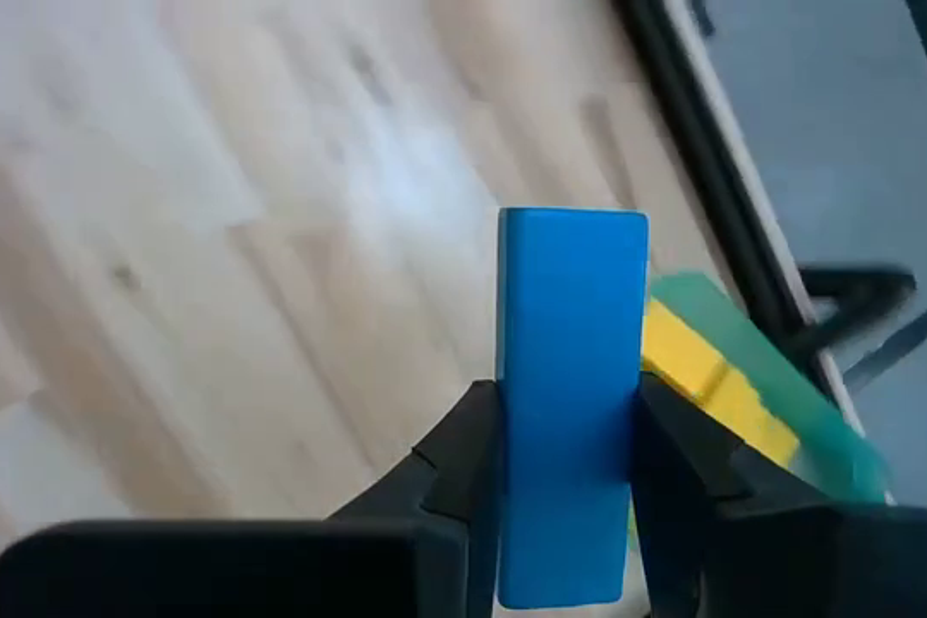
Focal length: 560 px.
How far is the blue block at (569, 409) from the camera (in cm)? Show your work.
Actual size: about 2.1 cm
Opposite edges: (506, 408), (631, 410)
Apparent size = sqrt((631 - 506)^2 + (410 - 408)^2) = 125 px
Depth = focal length * actual size / apparent size = 560 * 2.1 / 125 = 9.4 cm
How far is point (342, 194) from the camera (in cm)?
29.3
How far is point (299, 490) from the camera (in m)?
0.293
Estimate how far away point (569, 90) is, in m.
0.320
